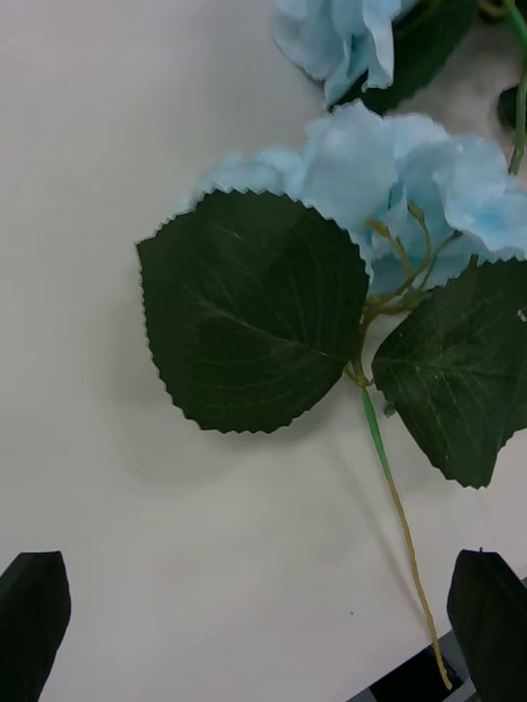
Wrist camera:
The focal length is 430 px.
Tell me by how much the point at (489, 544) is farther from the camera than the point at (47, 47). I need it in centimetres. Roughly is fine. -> 5
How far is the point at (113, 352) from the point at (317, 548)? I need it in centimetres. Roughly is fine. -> 14
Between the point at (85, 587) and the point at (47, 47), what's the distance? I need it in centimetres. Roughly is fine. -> 24
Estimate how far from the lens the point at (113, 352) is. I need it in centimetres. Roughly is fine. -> 20
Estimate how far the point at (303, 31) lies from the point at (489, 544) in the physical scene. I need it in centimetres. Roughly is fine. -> 29
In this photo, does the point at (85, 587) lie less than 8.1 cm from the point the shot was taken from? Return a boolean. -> false
